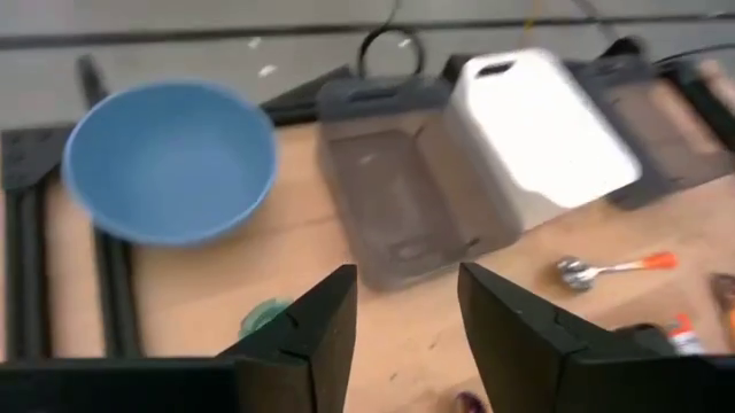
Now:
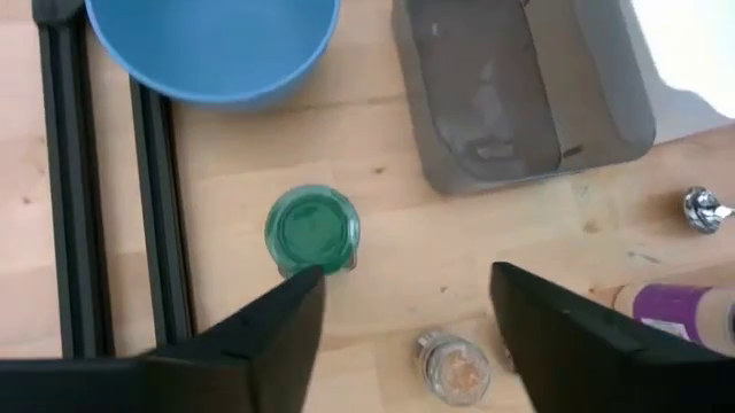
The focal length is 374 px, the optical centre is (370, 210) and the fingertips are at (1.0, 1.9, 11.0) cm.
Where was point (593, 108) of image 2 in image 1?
[478, 209]
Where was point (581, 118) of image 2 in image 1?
[475, 217]
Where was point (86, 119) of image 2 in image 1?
[44, 273]
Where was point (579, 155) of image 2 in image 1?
[478, 244]
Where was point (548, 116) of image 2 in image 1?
[449, 218]
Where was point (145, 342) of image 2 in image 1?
out of view
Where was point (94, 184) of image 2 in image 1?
[48, 329]
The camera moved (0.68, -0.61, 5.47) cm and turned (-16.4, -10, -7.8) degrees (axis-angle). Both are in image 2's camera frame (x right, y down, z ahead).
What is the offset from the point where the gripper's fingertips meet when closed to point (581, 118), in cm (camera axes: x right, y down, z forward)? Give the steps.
Match in image 1: (475, 217)
Lens distortion: small, but the parallax is too slight for a reliable depth
Estimated depth ≈ 29.4 cm
Right of the camera ≈ 16.8 cm
Down from the camera ≈ -7.3 cm
From the fingertips = (right, down, depth) − fingertips = (16.8, -7.3, 29.4) − (1.0, 1.9, 11.0) = (15.8, -9.2, 18.4) cm
Would the fingertips close on that exact spot? no
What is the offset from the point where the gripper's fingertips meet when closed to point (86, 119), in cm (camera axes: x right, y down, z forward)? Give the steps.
Match in image 1: (44, 273)
Lens distortion: small
Without the rotation = (44, 273) rotated by (16.4, 10, 7.8) degrees = (144, 128)
Disparity in x = 144 − 86 = 58 px
Pixels from centre = 144 − 370 = -226 px
Depth = (focal length × move right − pixels from centre × move ahead) / disparity = (374 × 0.68 − (-226) × 5.47) / 58 = (254.32 − (-1236.22)) / 58 = 1490.54 / 58 = 25.7 cm
Right of the camera ≈ -19.8 cm
Down from the camera ≈ -6.3 cm
From the fingertips = (right, down, depth) − fingertips = (-19.8, -6.3, 25.7) − (1.0, 1.9, 11.0) = (-20.8, -8.2, 14.7) cm
Would the fingertips close on that exact spot? no
